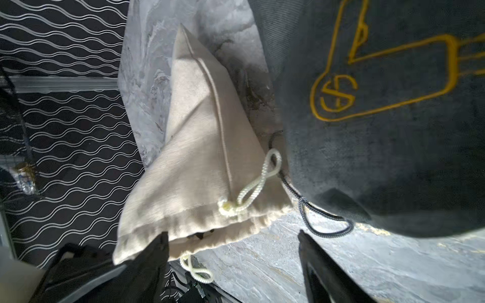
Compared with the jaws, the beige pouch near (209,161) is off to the left.
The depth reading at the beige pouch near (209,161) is 14.5 cm.
